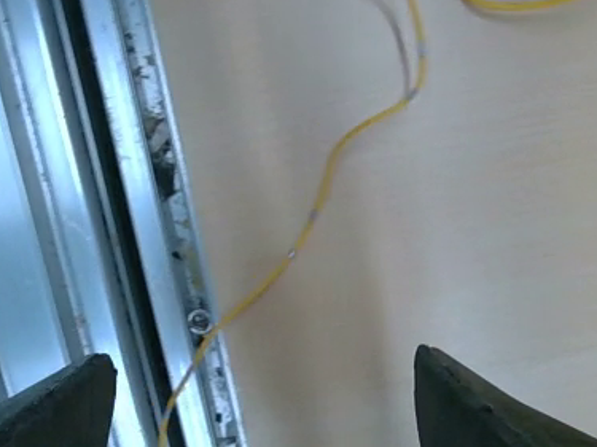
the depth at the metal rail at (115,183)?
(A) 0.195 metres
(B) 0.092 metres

(A) 0.195 metres

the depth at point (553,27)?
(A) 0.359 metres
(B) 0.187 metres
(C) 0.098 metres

(B) 0.187 metres

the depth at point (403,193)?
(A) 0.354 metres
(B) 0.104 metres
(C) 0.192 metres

(C) 0.192 metres

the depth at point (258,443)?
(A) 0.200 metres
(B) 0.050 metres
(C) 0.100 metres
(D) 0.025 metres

(A) 0.200 metres

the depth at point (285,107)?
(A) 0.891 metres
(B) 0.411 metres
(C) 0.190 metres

(C) 0.190 metres

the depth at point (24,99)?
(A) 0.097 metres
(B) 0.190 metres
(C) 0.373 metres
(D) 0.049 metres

(B) 0.190 metres

